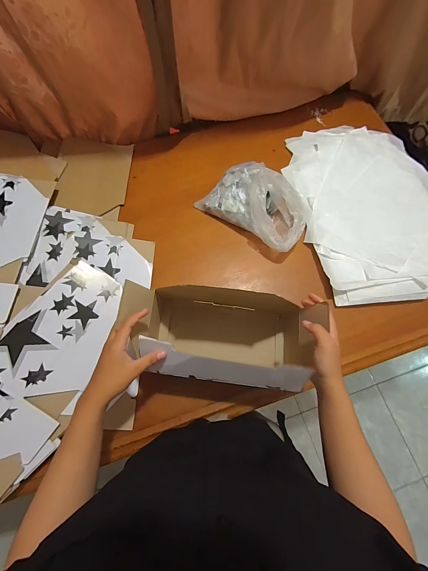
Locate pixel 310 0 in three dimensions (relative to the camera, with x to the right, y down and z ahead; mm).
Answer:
(198, -582, 512)

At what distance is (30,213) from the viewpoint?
57.9 centimetres

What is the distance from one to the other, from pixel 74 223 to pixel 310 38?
0.698 m

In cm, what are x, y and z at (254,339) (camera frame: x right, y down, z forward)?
(9.0, 12.1, 56.3)

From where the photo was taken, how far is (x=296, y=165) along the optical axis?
0.682m

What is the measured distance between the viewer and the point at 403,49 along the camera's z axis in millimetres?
678

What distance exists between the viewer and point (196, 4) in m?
0.527

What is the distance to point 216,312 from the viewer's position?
0.575m

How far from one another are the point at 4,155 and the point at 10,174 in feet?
0.325

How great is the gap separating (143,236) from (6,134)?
18.73 inches

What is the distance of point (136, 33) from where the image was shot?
20.12 inches

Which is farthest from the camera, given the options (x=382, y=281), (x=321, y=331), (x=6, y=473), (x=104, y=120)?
(x=104, y=120)

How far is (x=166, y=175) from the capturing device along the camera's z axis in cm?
70.9

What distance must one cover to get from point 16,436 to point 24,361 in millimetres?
133

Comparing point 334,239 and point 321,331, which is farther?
point 334,239

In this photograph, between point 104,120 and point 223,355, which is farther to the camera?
point 104,120

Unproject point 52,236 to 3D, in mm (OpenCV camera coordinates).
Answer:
(-376, -113, 584)

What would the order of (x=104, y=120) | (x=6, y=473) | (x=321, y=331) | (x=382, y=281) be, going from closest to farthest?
(x=321, y=331), (x=6, y=473), (x=382, y=281), (x=104, y=120)

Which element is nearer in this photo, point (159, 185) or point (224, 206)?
point (224, 206)

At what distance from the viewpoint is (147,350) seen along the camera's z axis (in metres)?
0.403

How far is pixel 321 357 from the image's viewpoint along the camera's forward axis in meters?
0.360

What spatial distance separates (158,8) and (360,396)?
152.5 cm

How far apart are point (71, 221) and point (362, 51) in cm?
91.2
